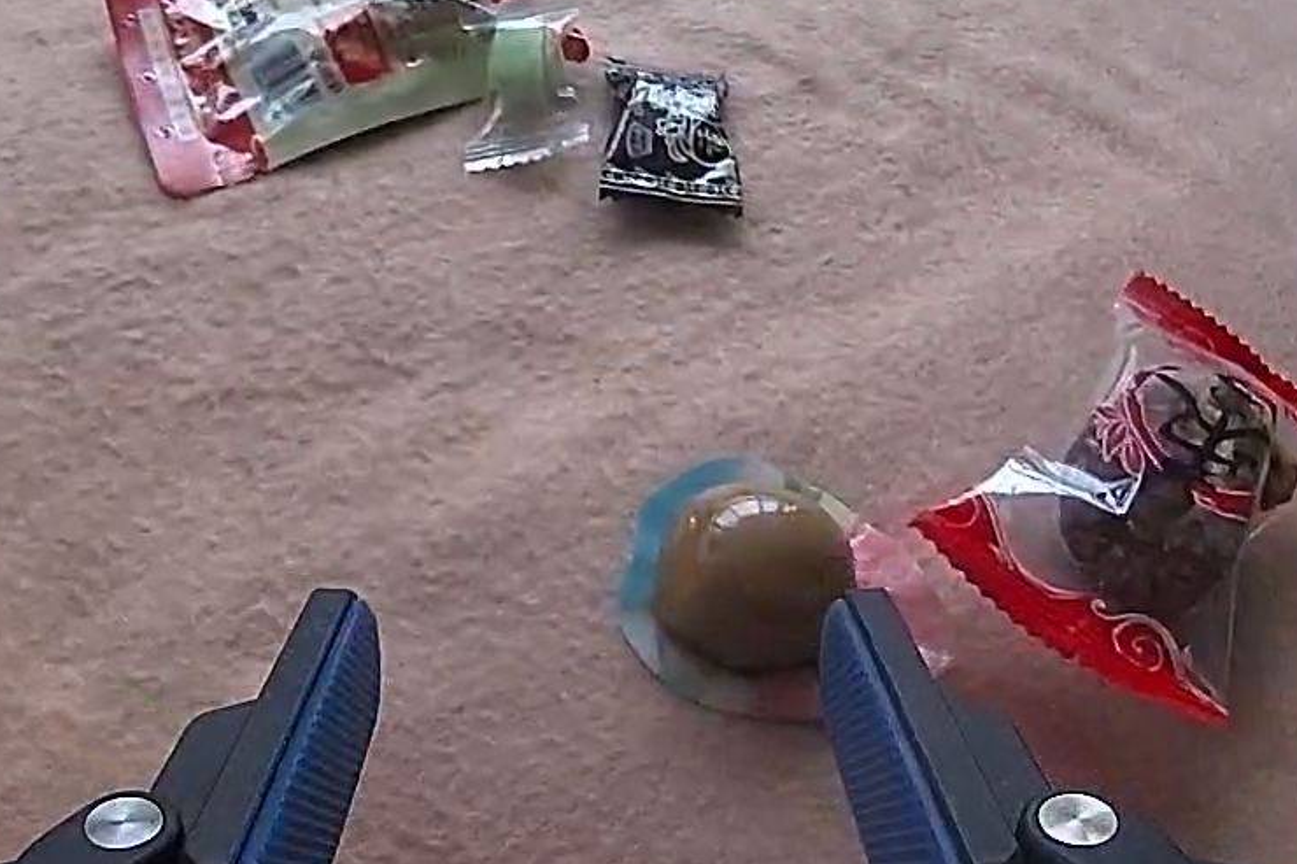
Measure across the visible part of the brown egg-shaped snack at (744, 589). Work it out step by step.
True span ≈ 2.6 cm
Endpoints: (708, 660), (795, 494)
Span in the image = √((795 - 708)² + (660 - 494)²) = 187 px
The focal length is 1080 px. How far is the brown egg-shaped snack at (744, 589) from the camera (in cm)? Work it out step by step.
Depth = focal length · true span / span in the image = 1080 · 2.6 / 187 = 15.0 cm
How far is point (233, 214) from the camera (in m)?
0.200
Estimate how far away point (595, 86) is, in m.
0.237
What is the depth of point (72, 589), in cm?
14.5
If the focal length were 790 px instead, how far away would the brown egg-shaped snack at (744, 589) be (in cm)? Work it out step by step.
Depth = focal length · true span / span in the image = 790 · 2.6 / 187 = 11.0 cm
